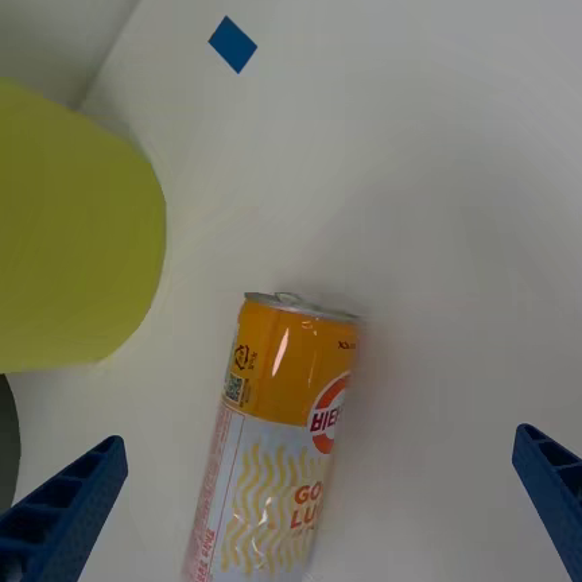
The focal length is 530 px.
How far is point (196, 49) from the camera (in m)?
0.327
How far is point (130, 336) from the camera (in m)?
0.331
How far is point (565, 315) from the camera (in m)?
0.200
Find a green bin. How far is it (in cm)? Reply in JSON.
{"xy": [68, 239], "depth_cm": 26.6}
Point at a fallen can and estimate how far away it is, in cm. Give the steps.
Position in the image: (276, 468)
Edge pixels: (210, 449), (327, 475)
Size in the image = √((327 − 210)² + (475 − 449)²) = 120 px
Actual size ≈ 5.0 cm
Depth = focal length × actual size ÷ size in the image = 530 × 5.0 ÷ 120 = 22.1 cm
